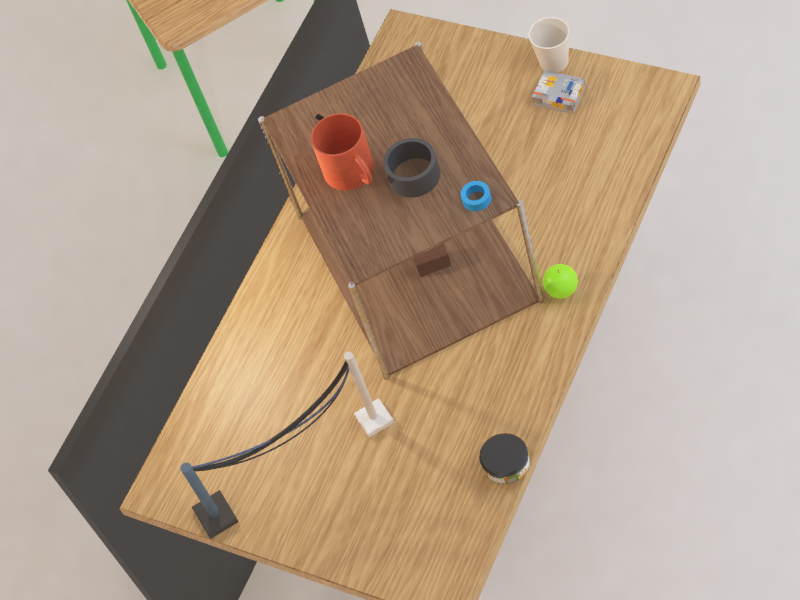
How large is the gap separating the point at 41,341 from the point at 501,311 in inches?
64.53

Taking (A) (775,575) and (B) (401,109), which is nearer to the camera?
(B) (401,109)

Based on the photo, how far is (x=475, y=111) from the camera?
355.1 cm

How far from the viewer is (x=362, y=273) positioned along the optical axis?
118.55 inches

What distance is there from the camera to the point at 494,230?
3.381 m

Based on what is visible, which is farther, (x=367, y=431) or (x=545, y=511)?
(x=545, y=511)

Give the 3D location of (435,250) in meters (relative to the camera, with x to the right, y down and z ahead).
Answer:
(0.066, -0.092, 3.332)

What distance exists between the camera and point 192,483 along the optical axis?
9.986 feet

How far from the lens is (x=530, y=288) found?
3297 mm

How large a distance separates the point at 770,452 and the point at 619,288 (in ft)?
1.834

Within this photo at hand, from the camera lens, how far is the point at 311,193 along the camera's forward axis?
312.1cm

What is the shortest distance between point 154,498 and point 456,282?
680 millimetres

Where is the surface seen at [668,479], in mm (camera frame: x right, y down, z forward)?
(597, 399, 3987)

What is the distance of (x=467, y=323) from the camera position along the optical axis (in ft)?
10.767

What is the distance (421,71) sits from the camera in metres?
3.223

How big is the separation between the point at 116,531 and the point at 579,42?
1980 mm

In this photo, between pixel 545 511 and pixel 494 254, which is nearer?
pixel 494 254

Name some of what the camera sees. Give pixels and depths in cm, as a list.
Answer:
- box (558, 92): 350.2 cm
- block (432, 260): 332.3 cm
